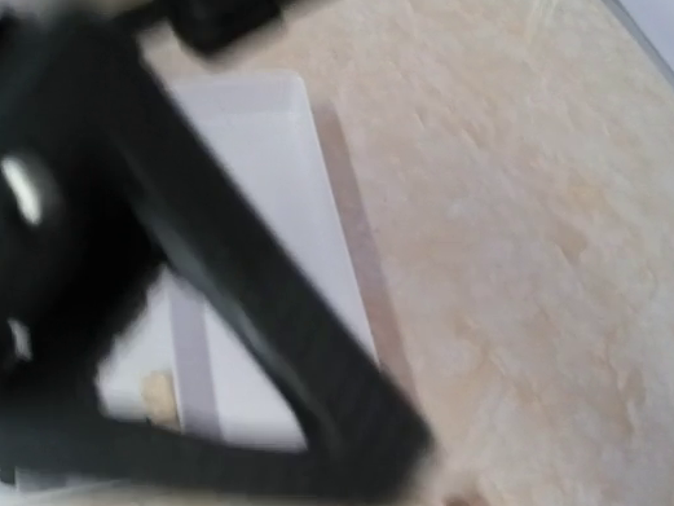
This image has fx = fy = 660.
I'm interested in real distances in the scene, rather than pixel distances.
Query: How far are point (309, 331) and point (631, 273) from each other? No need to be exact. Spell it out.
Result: Forty centimetres.
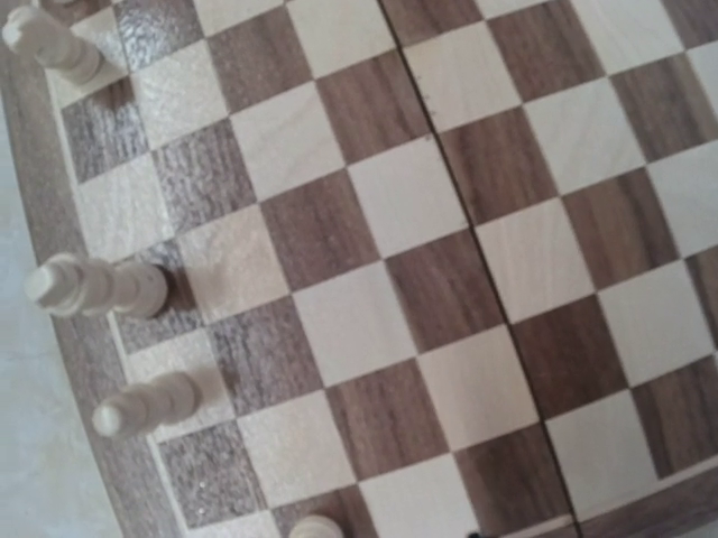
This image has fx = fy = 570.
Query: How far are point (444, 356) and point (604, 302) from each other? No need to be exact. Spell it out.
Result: Five centimetres.
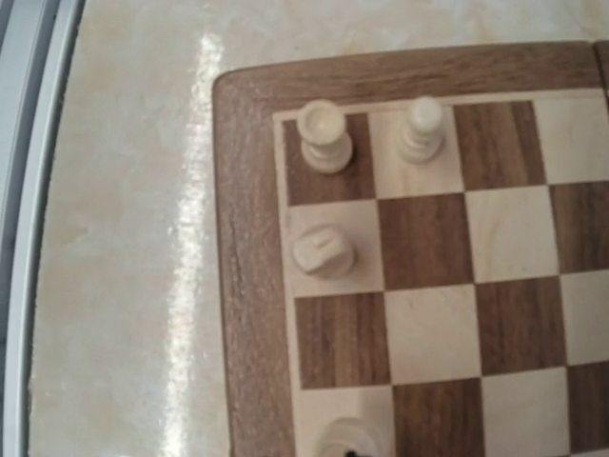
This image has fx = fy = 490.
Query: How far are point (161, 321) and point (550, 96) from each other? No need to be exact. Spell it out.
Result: Seventeen centimetres.
